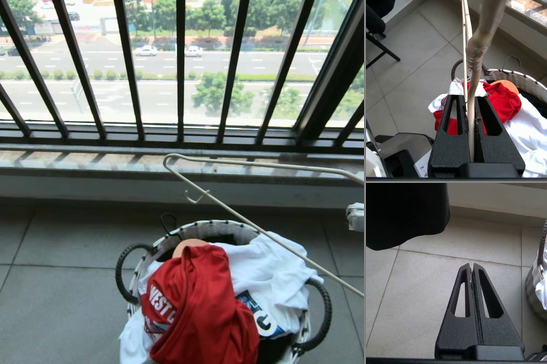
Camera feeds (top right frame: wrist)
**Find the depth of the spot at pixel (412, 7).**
Estimated at 137.7 centimetres.

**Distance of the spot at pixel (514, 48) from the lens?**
It's 90.9 centimetres away.

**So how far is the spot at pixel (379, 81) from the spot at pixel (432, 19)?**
It's about 62.9 centimetres.

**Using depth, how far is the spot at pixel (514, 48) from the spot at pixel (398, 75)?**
Straight line: 79.1 centimetres.

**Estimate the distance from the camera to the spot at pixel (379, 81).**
Around 122.8 centimetres.

